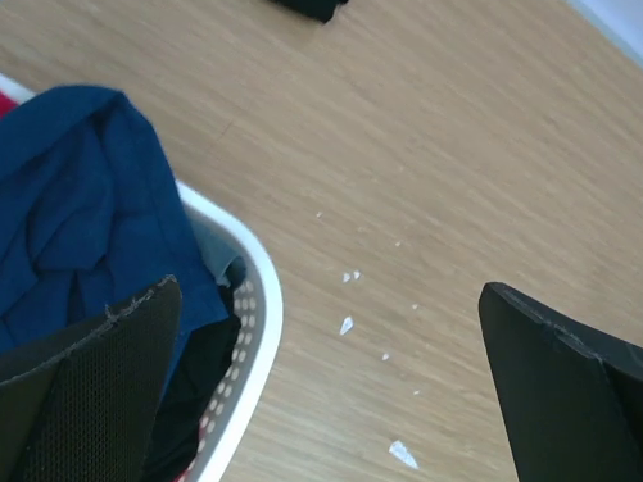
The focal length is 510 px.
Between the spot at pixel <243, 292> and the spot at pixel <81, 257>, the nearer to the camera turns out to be the spot at pixel <81, 257>.
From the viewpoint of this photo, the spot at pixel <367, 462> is 42.7 cm away.
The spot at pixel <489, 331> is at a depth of 14.1 cm.
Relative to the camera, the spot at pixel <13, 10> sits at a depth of 36.3 cm.
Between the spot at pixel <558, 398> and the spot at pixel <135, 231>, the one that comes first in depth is the spot at pixel <558, 398>.
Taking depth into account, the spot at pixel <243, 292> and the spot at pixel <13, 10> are 26.3 cm apart.
